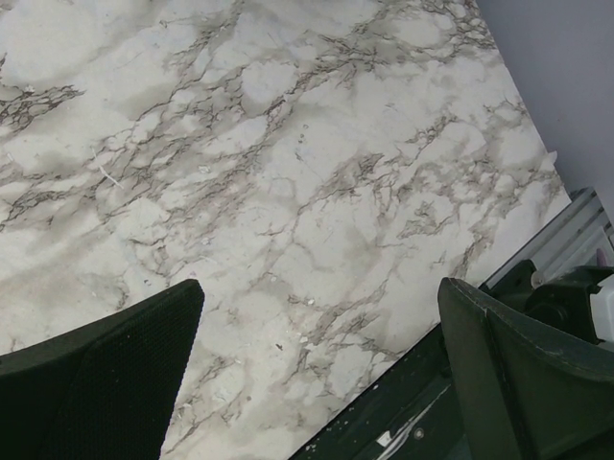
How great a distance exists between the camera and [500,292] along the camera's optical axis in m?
0.527

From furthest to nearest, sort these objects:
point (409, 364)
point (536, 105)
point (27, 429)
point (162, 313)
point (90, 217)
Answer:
point (536, 105), point (409, 364), point (90, 217), point (162, 313), point (27, 429)

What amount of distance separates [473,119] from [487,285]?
0.231m

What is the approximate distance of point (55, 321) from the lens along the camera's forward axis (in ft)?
1.101

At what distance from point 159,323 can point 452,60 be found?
57.6 cm

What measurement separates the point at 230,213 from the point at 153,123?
10.6 centimetres

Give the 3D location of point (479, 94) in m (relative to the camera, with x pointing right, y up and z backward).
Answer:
(0.247, 0.195, -0.579)

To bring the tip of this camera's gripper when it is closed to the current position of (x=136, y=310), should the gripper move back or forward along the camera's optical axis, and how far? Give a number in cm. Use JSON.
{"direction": "back", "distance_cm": 3.7}

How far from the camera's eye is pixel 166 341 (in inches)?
4.71

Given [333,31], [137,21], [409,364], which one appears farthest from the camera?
[333,31]

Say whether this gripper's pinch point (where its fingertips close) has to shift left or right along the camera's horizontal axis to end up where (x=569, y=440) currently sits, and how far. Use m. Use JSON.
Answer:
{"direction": "right", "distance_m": 0.040}

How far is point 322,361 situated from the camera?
1.370ft

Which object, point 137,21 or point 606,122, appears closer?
point 137,21

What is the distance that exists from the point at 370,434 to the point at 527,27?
0.613 meters

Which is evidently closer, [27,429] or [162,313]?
[27,429]

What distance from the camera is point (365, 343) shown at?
0.440 meters

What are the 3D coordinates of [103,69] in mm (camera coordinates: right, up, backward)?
(-179, 141, -381)

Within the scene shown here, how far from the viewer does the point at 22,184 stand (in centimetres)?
34.2

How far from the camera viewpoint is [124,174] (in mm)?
373

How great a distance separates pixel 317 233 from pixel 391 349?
0.504 feet

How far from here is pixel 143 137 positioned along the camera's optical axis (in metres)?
0.385

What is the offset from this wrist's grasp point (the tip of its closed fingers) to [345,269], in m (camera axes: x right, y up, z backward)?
(0.038, -0.023, -0.297)

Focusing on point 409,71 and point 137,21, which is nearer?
point 137,21

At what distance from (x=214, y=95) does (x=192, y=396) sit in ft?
0.924

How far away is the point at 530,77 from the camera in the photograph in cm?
62.6

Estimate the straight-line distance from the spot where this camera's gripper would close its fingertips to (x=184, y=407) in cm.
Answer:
27.2

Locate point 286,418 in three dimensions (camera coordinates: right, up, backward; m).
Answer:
(-0.019, -0.179, -0.394)
